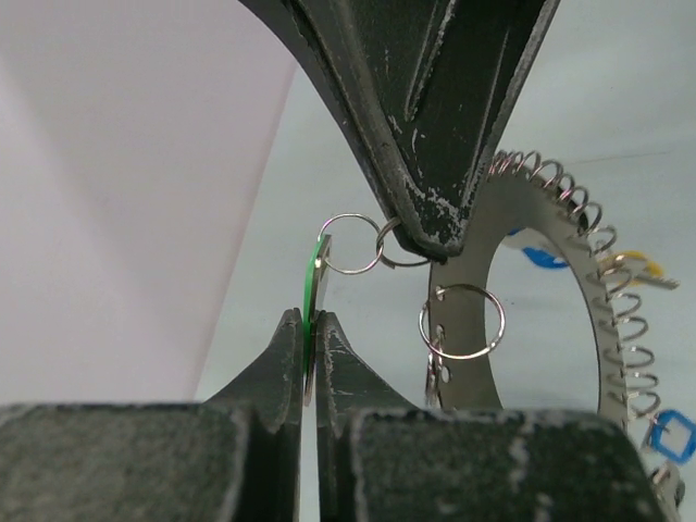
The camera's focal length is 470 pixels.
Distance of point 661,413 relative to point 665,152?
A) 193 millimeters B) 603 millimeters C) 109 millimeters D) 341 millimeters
A)

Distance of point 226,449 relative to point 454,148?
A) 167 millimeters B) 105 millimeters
B)

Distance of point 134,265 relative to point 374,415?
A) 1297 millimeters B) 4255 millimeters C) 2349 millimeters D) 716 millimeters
D)

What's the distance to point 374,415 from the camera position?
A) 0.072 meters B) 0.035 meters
B)

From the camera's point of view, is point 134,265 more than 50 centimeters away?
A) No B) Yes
B)

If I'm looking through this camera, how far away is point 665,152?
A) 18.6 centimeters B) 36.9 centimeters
B)

